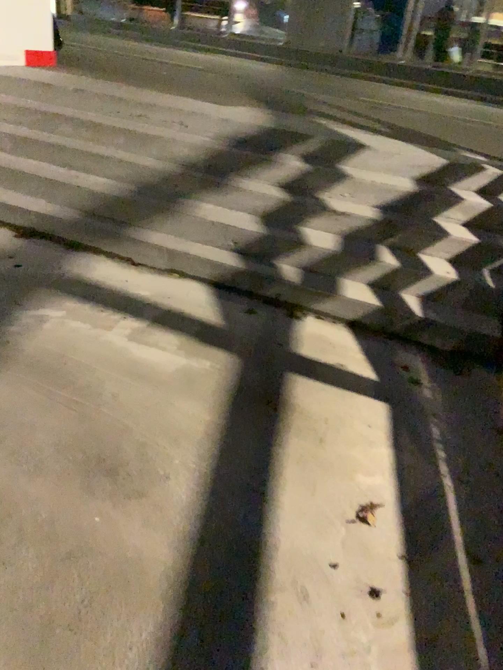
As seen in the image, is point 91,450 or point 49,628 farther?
point 91,450

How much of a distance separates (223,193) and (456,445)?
2359mm

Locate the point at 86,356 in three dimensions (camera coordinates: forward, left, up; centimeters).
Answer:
(262, 77, -13)

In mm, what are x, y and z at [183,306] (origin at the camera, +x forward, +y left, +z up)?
(3227, 391, 125)

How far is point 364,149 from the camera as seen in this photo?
4.04 meters

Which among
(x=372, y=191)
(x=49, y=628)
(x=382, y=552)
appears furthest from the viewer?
(x=372, y=191)

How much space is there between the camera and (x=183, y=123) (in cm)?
446

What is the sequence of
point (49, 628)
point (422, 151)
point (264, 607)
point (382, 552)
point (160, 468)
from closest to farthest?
point (49, 628), point (264, 607), point (382, 552), point (160, 468), point (422, 151)

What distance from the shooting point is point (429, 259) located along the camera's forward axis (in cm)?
344

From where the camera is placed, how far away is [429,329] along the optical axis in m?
3.17

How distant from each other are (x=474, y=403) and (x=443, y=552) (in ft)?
3.46

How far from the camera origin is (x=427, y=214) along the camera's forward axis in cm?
363

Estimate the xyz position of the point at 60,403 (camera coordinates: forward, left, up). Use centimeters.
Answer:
(226, 78, -31)

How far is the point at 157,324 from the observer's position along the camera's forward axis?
299 centimetres

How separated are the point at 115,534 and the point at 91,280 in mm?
1975

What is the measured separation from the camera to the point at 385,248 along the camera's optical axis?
3516 mm

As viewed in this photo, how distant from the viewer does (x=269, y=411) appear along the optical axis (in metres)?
2.44

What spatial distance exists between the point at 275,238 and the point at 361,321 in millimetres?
844

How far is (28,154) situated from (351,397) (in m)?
3.20

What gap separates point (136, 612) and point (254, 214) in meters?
2.76

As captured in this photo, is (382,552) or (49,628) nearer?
(49,628)

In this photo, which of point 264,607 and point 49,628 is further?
point 264,607

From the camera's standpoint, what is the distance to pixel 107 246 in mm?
3725
